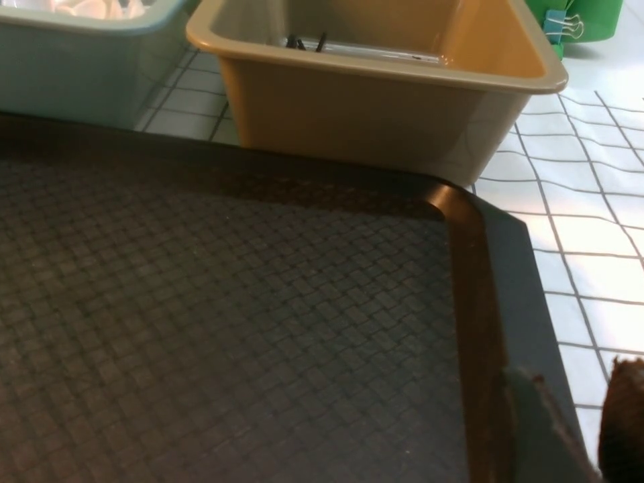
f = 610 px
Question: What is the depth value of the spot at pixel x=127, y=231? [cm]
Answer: 34.3 centimeters

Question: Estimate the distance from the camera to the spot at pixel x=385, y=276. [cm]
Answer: 33.2 centimeters

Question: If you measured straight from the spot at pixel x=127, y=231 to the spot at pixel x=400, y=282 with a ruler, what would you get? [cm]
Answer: 15.3 centimeters

